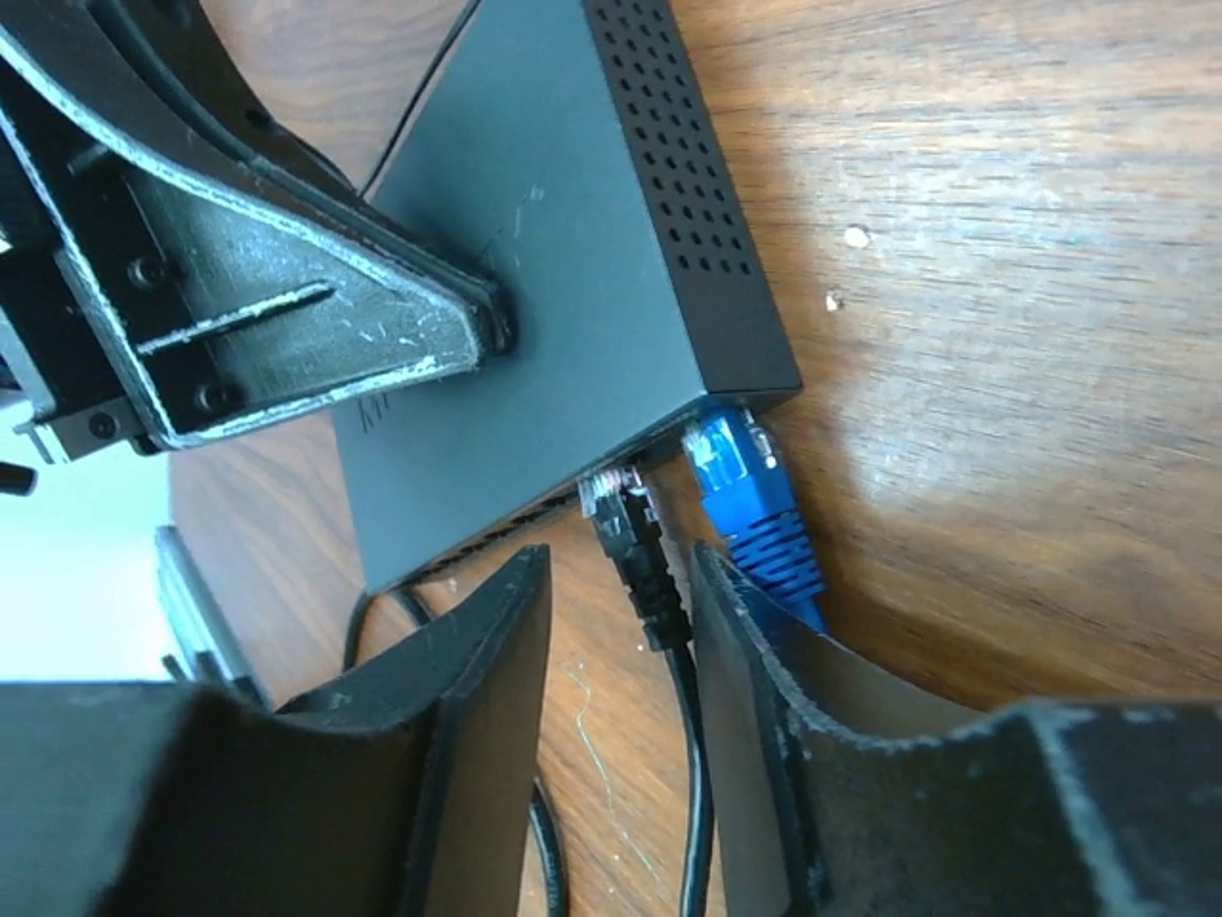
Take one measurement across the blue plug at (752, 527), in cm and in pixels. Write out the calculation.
Real size ≈ 1.3 cm
Edge pixels: (723, 538), (797, 512)
Apparent size = √((797 - 723)² + (538 - 512)²) = 78 px
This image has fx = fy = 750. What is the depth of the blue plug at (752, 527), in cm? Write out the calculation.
Depth = focal length · real size / apparent size = 750 · 1.3 / 78 = 12.5 cm
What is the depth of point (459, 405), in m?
0.177
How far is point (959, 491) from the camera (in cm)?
11.3
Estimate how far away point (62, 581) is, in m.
0.662
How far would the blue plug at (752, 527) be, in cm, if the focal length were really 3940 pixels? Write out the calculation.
Depth = focal length · real size / apparent size = 3940 · 1.3 / 78 = 65.7 cm
